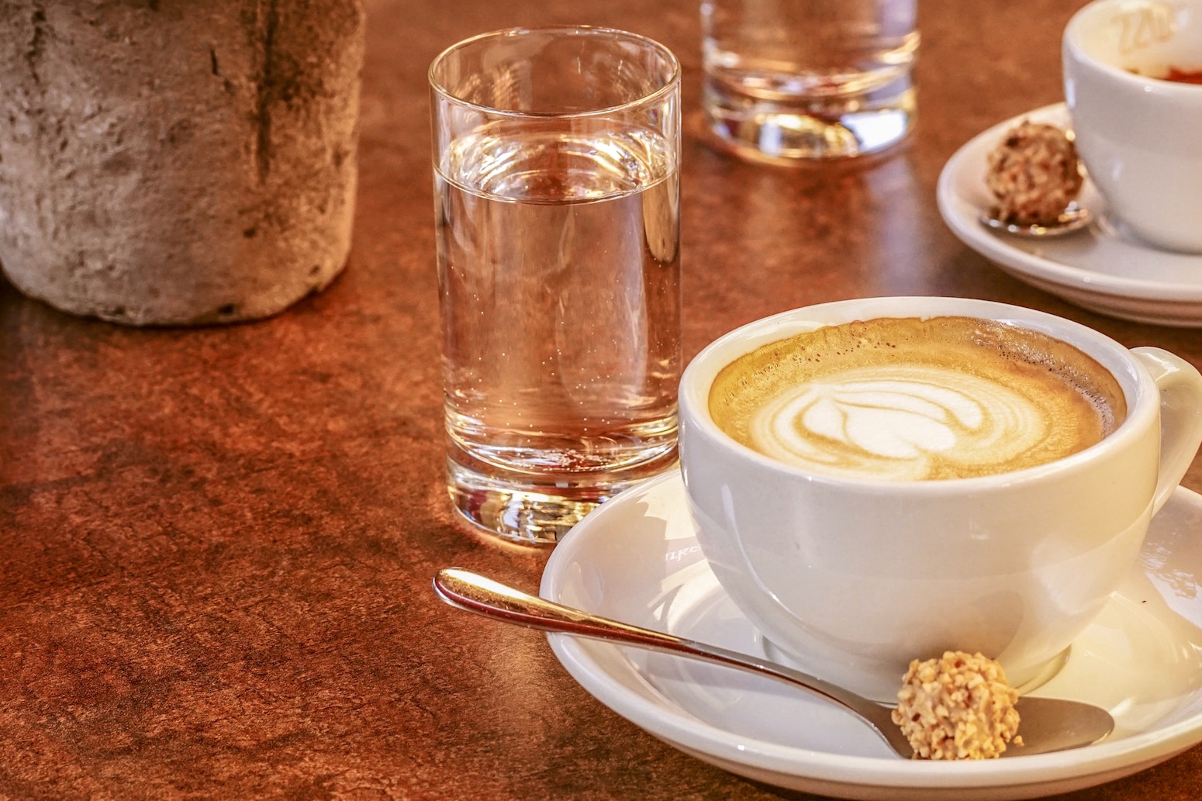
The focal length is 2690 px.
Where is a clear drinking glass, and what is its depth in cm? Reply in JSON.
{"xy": [554, 273], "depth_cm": 57.5}
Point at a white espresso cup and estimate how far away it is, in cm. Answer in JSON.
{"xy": [934, 535], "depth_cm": 48.0}
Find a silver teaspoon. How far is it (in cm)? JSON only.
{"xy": [572, 621], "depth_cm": 50.8}
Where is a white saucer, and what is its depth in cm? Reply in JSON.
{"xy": [804, 742], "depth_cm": 49.8}
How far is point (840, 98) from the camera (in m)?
0.79
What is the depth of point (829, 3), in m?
0.78
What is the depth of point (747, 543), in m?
0.50
